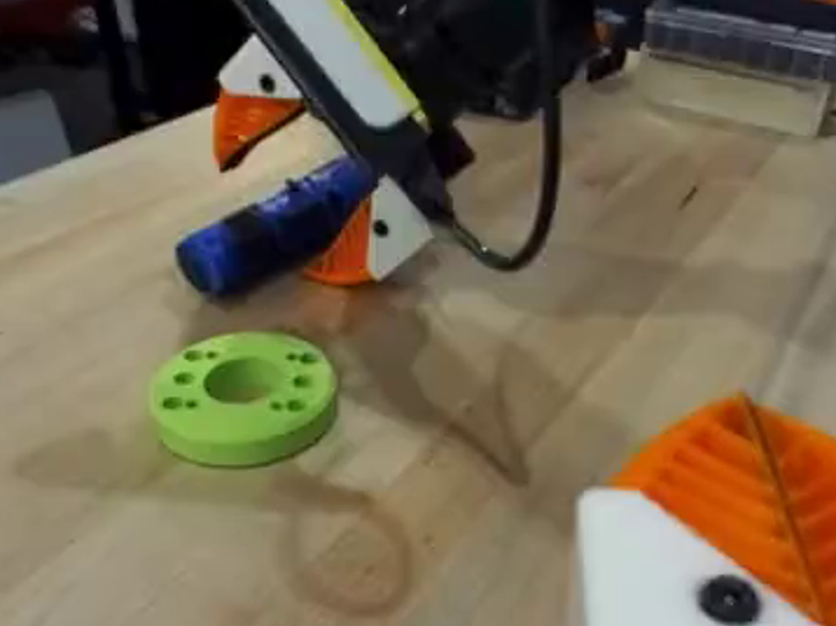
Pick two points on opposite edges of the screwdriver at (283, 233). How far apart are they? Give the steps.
Actual size ≈ 4.5 cm
Endpoints: (265, 199), (300, 265)
Apparent size = √((300 − 265)² + (265 − 199)²) = 75 px
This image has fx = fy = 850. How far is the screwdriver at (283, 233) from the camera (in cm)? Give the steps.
Distance = focal length × actual size / apparent size = 850 × 4.5 / 75 = 51.0 cm
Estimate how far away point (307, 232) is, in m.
0.542
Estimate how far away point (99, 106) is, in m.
2.501
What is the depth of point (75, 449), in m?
0.406
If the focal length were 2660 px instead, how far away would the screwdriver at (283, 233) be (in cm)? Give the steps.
Distance = focal length × actual size / apparent size = 2660 × 4.5 / 75 = 159.6 cm
